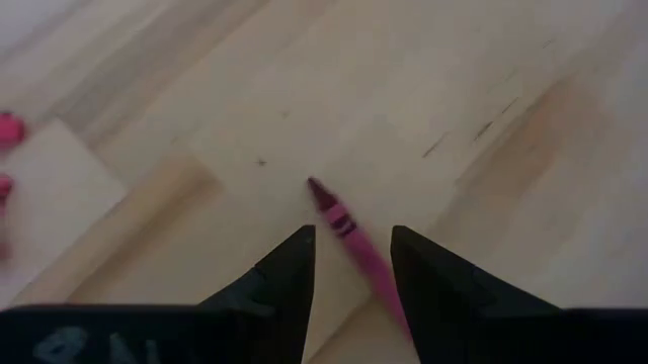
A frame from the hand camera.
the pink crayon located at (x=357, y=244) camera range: 12.8 cm
